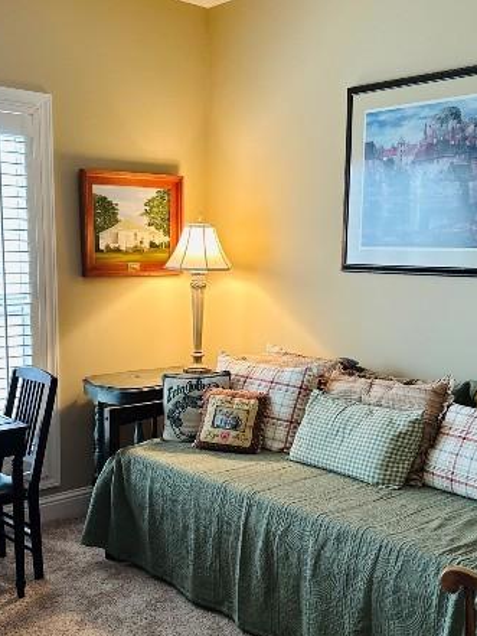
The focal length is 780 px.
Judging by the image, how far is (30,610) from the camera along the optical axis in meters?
3.03

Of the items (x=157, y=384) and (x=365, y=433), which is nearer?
(x=365, y=433)

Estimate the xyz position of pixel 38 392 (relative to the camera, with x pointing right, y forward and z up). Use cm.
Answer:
(-88, 340, -33)

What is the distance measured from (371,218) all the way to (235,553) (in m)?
1.72

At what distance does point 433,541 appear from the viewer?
7.98ft

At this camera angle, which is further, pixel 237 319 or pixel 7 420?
pixel 237 319

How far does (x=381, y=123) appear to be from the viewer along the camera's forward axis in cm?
368

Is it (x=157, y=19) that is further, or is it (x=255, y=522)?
(x=157, y=19)

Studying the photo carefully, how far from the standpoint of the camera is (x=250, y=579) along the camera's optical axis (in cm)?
286

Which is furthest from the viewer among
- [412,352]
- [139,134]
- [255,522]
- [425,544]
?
[139,134]

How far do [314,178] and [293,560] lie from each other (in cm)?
205

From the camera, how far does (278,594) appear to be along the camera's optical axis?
2.77 meters

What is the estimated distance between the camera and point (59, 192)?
398 centimetres

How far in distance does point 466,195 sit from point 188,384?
1498mm

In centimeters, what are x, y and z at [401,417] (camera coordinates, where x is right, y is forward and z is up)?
(64, 305, -39)

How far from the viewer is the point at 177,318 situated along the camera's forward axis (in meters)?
4.55

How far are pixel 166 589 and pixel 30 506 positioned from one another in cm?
68

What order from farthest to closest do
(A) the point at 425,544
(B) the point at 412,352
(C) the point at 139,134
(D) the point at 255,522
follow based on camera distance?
(C) the point at 139,134
(B) the point at 412,352
(D) the point at 255,522
(A) the point at 425,544

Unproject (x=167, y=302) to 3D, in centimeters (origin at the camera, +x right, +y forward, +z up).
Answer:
(-41, 449, 9)

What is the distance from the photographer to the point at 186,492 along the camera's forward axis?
123 inches

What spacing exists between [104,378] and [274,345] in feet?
3.09

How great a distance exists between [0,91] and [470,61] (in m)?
2.12

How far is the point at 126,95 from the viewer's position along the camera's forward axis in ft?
13.9
